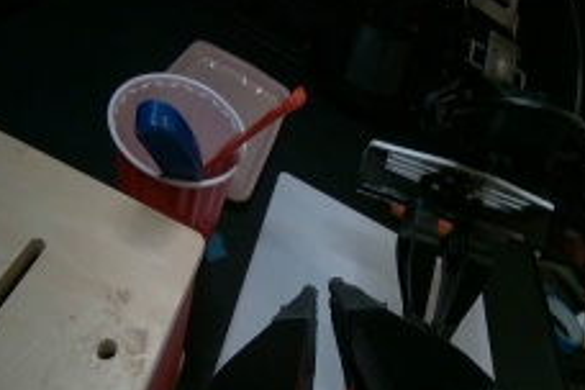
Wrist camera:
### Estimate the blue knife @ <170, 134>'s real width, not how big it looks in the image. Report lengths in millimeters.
~27 mm

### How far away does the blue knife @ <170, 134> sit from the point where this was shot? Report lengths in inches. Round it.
~8 in

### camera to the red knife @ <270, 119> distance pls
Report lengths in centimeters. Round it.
~25 cm

